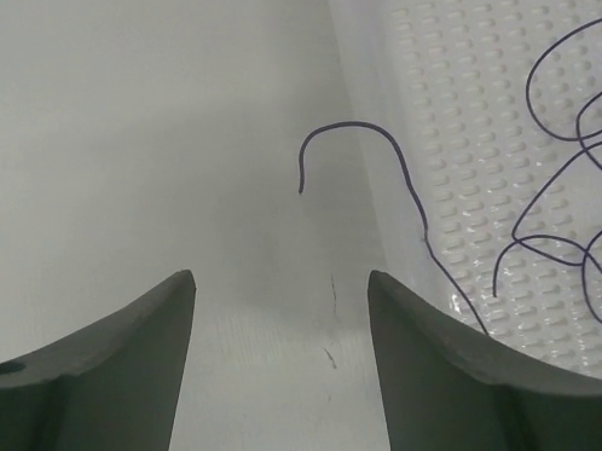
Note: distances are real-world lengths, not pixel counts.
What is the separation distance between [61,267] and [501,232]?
0.274 metres

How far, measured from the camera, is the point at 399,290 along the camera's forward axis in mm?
126

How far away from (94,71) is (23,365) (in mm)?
272

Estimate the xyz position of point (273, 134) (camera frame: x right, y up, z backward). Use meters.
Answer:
(-0.017, 0.058, -0.299)

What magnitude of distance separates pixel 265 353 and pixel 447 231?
134mm

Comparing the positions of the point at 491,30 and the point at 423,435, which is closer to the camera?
the point at 423,435

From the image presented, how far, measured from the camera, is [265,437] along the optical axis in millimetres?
293

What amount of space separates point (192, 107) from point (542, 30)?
0.218 m

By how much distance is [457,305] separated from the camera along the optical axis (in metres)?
0.277

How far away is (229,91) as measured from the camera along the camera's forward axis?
299mm

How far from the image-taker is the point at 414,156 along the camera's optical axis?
0.282m

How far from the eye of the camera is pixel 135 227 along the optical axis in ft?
0.975

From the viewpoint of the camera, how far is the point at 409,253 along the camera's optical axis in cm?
28.6

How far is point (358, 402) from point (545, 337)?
0.117m

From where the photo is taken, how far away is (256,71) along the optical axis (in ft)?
0.984

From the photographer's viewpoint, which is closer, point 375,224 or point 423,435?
point 423,435

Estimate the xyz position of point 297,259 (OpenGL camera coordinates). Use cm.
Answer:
(-0.2, -2.1, -29.6)

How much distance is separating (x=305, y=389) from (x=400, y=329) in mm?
202

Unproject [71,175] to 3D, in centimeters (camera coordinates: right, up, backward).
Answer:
(-14.8, 3.2, -29.8)

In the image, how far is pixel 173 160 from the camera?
0.298m

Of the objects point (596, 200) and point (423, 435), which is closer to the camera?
point (423, 435)
